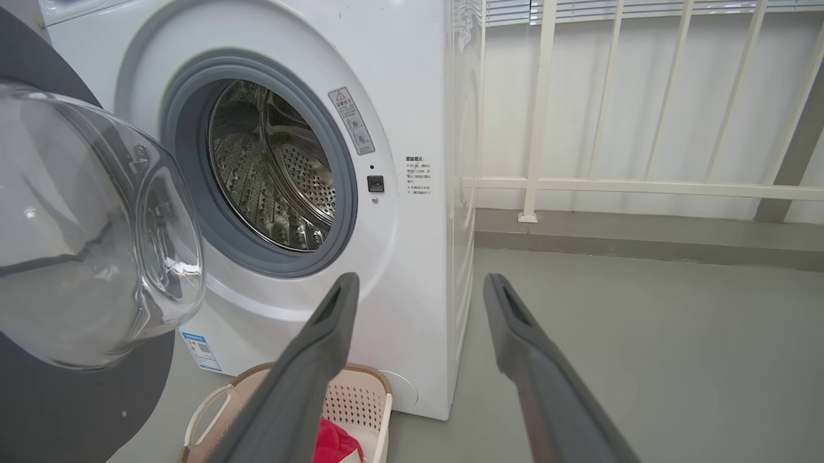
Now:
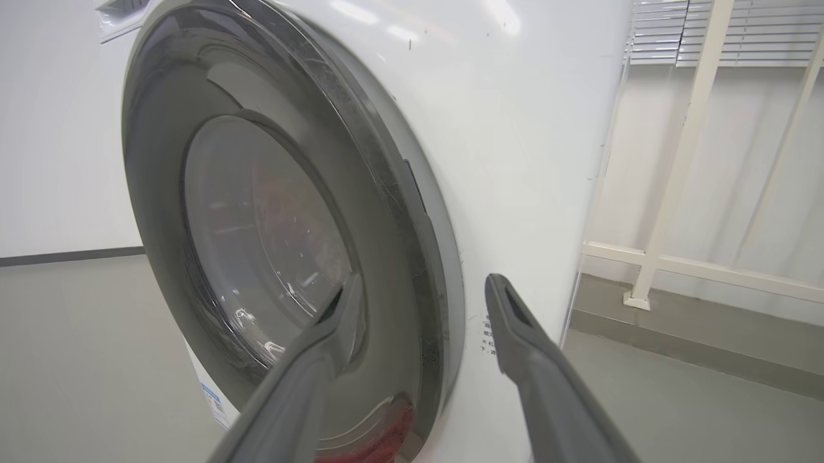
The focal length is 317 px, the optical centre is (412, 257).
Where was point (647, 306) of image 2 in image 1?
[535, 220]
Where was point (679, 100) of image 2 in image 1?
[535, 53]
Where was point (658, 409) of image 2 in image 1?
[547, 286]
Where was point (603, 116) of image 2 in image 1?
[422, 48]
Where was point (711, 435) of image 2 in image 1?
[582, 293]
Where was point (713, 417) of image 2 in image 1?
[584, 283]
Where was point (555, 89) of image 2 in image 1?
[399, 36]
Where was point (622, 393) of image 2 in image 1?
[521, 281]
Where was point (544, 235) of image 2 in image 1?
[410, 115]
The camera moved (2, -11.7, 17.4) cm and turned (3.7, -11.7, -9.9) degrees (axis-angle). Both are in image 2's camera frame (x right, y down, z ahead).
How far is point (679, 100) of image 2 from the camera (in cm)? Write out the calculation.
Match in image 1: (535, 53)
Lens distortion: too large to triangulate
Depth ≈ 90.1 cm
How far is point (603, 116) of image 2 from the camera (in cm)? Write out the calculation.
Match in image 1: (422, 48)
Lens distortion: small
Without the rotation = (422, 48) rotated by (-3.7, 11.7, 9.9) degrees = (521, 79)
Shift in x = 521 − 603 = -82 px
Pixels from centre = 521 − 412 = 109 px
Depth = (focal length × move right − pixels from centre × move ahead) / shift = (317 × 2 − 109 × 17.4) / (-82) = (634 − 1896.6) / (-82) = -1262.6 / (-82) = 15.4 cm
